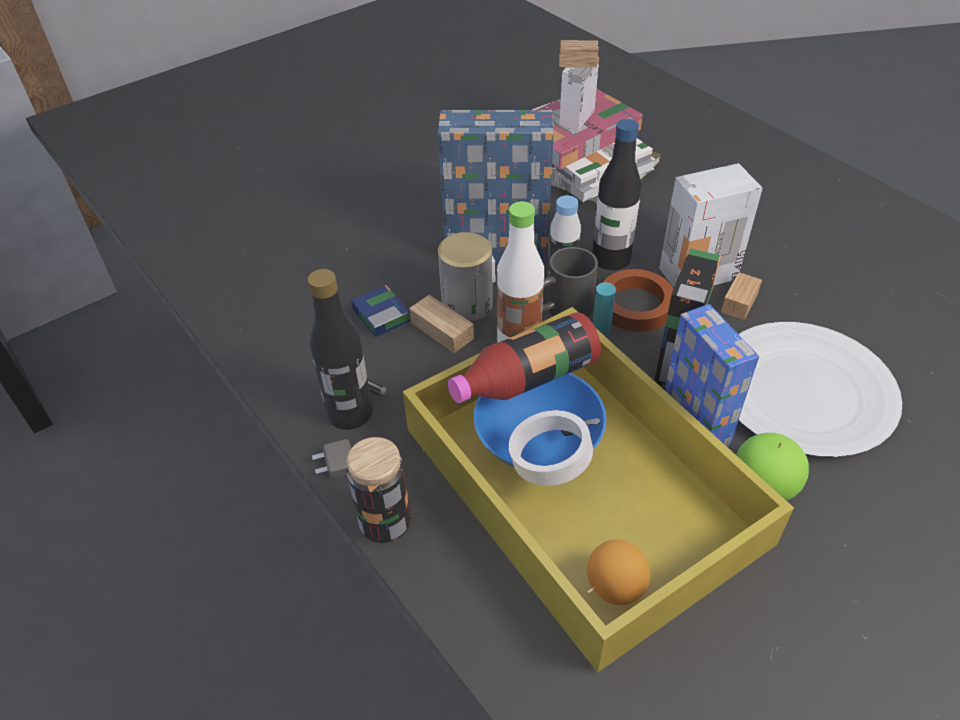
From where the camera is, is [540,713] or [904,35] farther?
[904,35]

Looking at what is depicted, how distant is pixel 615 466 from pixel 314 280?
0.421m

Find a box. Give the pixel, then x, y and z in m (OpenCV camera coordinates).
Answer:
[495, 172], at (0.022, -0.262, 1.159)

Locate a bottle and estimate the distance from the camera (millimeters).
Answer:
(338, 356), 965 millimeters

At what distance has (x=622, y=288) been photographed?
123.1 cm

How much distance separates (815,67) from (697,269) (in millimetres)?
2596

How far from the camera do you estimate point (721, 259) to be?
1200 mm

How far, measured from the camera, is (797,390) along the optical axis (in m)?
1.088

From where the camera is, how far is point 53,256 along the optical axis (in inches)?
85.79

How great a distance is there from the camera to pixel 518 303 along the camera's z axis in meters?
1.065

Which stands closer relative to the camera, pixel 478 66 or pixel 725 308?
pixel 725 308

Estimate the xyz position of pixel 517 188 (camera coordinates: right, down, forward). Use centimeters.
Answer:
(5.3, -24.3, 117.7)

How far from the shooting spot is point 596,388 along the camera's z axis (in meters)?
1.098

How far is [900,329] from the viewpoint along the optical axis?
3.825ft

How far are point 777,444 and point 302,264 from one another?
0.746m

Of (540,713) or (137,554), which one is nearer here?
(540,713)

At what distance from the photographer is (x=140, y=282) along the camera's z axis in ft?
7.844

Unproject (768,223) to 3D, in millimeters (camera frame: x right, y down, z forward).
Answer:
(464, -220, 1335)

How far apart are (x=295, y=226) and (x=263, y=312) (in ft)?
0.668
